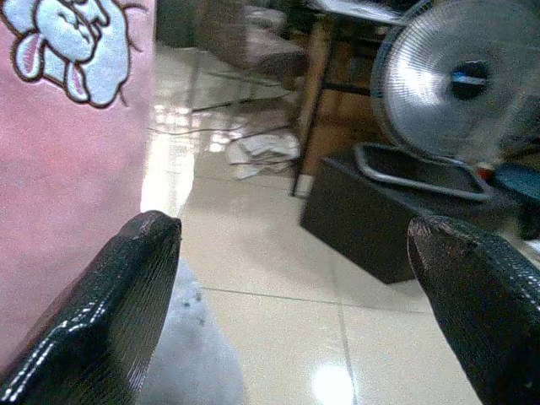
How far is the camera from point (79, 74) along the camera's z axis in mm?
182

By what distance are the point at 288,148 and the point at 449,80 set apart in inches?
25.86

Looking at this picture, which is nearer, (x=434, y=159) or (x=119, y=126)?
(x=119, y=126)

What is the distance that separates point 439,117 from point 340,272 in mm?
519

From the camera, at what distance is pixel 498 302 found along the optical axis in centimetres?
6.6

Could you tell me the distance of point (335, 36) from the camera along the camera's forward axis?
0.960 metres

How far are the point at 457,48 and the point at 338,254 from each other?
25.97 inches

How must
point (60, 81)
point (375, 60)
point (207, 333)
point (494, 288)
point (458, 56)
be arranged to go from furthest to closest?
point (375, 60), point (458, 56), point (207, 333), point (60, 81), point (494, 288)

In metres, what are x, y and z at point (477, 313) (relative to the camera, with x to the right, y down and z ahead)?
(0.044, 0.024, 0.073)

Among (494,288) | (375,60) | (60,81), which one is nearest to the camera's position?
(494,288)

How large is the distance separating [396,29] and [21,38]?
2.907ft

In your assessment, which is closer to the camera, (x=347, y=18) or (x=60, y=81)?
(x=60, y=81)

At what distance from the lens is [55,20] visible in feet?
0.551

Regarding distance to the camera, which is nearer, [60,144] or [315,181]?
[60,144]

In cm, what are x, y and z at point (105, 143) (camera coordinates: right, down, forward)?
(-9.8, -3.4, 20.5)

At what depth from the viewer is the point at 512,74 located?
812 mm

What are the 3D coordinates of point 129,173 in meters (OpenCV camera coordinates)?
(-0.092, -0.018, 0.224)

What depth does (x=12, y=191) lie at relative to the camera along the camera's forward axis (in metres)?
0.178

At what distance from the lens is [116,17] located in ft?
0.617

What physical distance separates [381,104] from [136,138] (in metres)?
0.824

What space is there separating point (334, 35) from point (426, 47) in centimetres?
25.1

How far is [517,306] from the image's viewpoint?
62 mm

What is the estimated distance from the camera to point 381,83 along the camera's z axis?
2.930 feet
